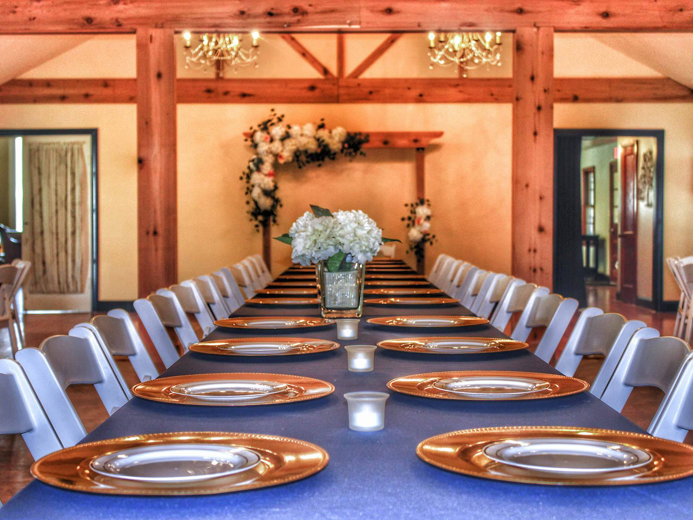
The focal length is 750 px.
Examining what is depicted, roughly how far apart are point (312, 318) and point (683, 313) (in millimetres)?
4549

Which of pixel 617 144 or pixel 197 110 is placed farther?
pixel 617 144

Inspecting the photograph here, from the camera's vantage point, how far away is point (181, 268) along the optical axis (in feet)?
30.5

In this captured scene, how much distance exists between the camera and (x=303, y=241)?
268 cm

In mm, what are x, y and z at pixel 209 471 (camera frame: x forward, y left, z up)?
(1042, 191, -295)

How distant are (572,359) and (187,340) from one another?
160cm

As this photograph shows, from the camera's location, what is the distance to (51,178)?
9474 mm

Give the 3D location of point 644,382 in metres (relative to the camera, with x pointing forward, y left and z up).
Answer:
(1.82, -0.72, -0.30)

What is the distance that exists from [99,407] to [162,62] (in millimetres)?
2430

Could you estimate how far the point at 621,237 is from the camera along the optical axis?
10.7 metres

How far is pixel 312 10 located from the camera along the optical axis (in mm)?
5192

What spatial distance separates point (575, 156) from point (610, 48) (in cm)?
139

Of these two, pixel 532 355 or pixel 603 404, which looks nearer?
pixel 603 404

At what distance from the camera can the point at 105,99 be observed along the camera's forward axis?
9216mm

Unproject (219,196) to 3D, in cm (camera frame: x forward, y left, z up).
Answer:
(921, 157, 79)

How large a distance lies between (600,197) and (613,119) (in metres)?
5.50

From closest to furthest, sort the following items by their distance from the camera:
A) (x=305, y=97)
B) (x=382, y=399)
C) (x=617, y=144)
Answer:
1. (x=382, y=399)
2. (x=305, y=97)
3. (x=617, y=144)

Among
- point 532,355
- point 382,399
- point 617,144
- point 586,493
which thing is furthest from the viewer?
point 617,144

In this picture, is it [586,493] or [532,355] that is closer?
[586,493]

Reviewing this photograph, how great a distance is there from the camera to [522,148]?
5.35 m

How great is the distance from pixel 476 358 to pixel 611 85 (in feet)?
27.0

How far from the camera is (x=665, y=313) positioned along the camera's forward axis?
9.31 m

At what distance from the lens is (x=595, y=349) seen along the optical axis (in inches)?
90.8
